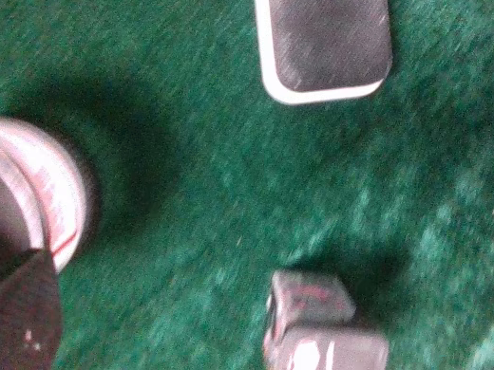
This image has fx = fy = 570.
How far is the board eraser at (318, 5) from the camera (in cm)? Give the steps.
Actual span: about 6.0 cm
Edge pixels: (256, 10), (386, 0)
Span in pixels = sqrt((386 - 256)^2 + (10 - 0)^2) = 130 px
Depth = focal length * actual span / span in pixels = 570 * 6.0 / 130 = 26.3 cm
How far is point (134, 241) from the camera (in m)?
0.29
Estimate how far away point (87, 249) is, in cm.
29.2
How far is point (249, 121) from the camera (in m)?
0.29
